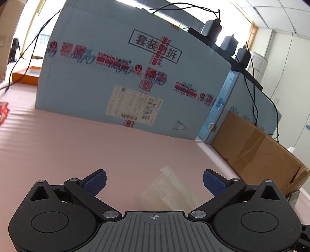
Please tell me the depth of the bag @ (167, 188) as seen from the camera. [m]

0.23 m.

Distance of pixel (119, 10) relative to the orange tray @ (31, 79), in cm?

37 cm.

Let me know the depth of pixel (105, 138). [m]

0.29 m.

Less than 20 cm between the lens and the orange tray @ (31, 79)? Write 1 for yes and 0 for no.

0

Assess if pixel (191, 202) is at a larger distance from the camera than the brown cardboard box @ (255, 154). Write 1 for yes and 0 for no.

0

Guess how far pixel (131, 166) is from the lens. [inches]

10 in.

